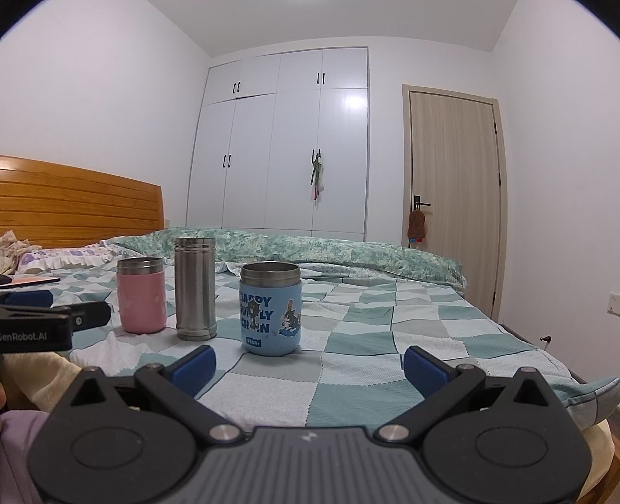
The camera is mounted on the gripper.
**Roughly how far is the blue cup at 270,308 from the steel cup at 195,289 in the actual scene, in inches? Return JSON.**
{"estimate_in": 4.8}

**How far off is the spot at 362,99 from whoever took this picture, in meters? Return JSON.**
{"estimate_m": 2.118}

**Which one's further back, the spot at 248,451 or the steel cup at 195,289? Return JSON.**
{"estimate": "steel cup at 195,289"}

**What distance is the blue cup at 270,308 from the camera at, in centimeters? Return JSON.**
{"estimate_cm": 33.6}

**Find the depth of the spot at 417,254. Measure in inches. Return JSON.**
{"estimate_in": 45.7}

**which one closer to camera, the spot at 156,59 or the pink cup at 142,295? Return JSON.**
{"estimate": "pink cup at 142,295"}

